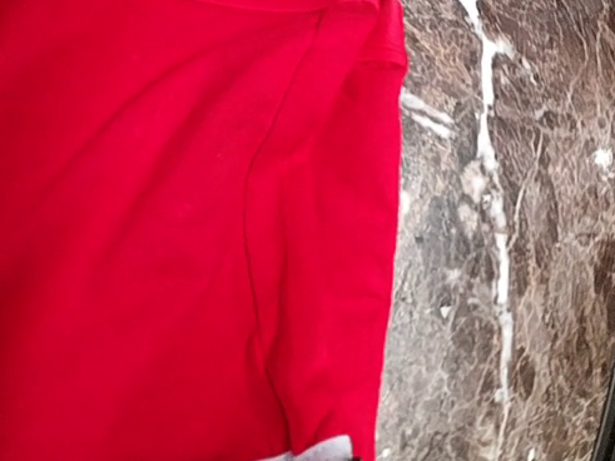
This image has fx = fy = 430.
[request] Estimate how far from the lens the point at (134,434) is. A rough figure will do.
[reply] roughly 9 cm
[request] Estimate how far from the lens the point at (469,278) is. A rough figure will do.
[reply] roughly 13 cm
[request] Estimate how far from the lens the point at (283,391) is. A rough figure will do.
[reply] roughly 10 cm
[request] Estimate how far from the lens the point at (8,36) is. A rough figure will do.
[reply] roughly 9 cm
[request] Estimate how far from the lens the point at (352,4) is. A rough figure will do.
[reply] roughly 12 cm
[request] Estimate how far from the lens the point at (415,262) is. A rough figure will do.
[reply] roughly 13 cm
